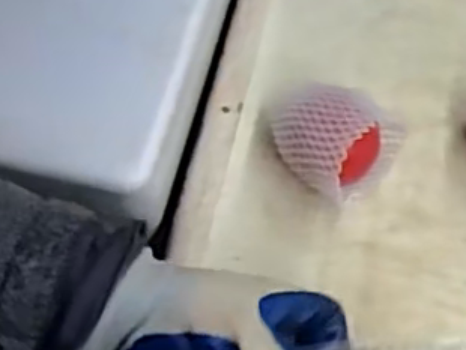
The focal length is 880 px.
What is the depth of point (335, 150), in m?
0.621
